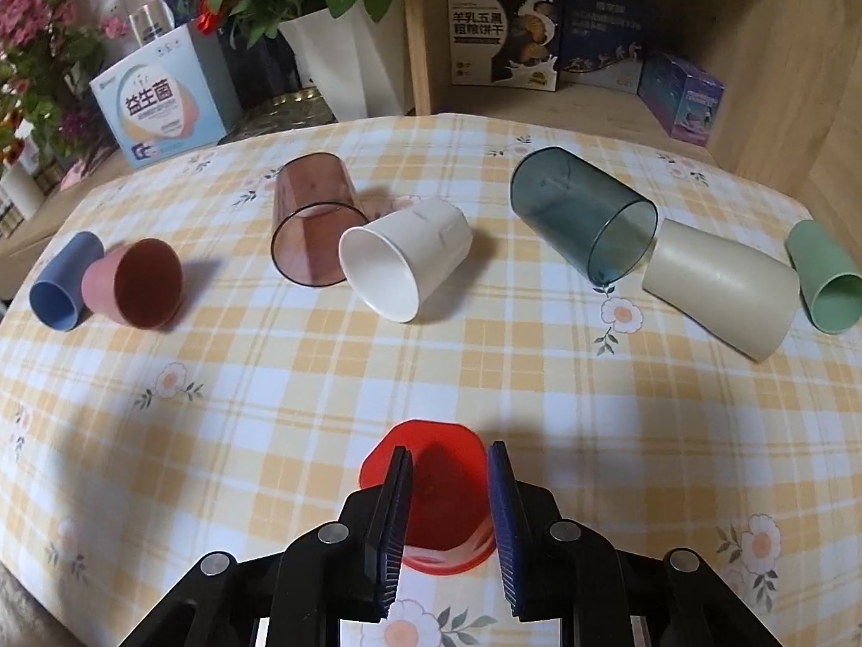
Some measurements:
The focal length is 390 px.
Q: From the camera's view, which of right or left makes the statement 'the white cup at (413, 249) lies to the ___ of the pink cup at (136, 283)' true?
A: right
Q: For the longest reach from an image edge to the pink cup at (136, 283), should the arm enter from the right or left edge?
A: right
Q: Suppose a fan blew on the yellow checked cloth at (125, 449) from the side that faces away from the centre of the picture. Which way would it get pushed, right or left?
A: right
